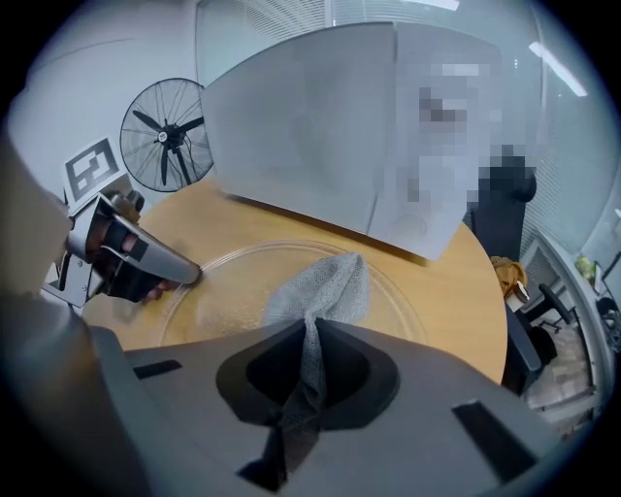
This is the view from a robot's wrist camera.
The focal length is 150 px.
Operator: please estimate depth for the spot at pixel <341, 144>
Report lengths in millimetres. A rough figure will do. Leave out the unit.
Robot: 138
Operator: does the spot at pixel <402, 144> exceed 45 mm in distance from the camera
Robot: yes
Operator: quick q: the spot at pixel <205, 196> under 600 mm from the cam?
Robot: yes
Operator: Figure out whether the spot at pixel <277, 184> or the spot at pixel <338, 181> is nearer the camera.
Robot: spot at pixel <338, 181>
Operator: Give me the depth of the spot at pixel <374, 138>. Report lengths in millimetres. A rough figure will do. Leave out the unit.
Robot: 117
Operator: How far does the camera sit from the spot at pixel <199, 264>? Report lengths in millimetres. A rough figure will do. Leave out the unit.
Robot: 180
